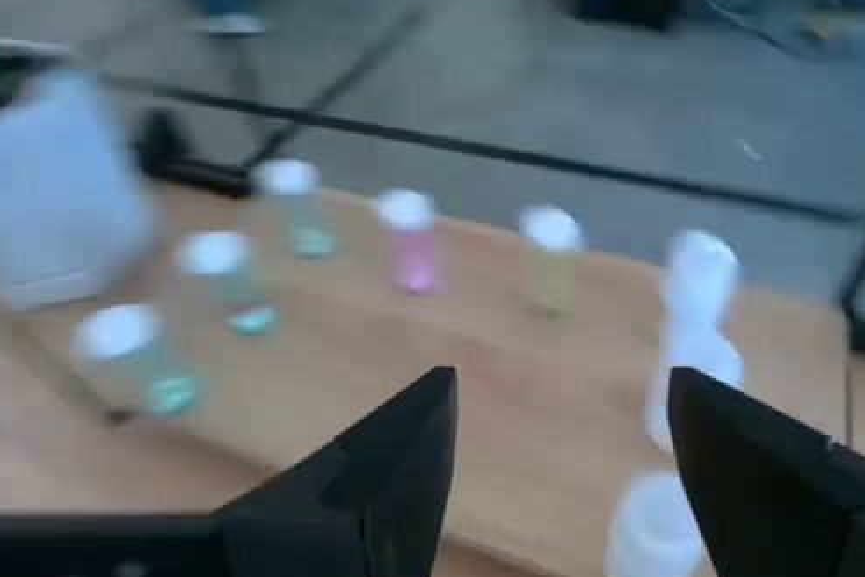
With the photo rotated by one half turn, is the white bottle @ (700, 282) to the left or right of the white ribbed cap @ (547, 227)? Left
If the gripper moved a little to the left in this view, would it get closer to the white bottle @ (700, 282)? No
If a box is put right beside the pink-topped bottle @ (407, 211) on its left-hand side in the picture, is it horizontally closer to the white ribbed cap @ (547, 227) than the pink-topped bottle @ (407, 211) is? No
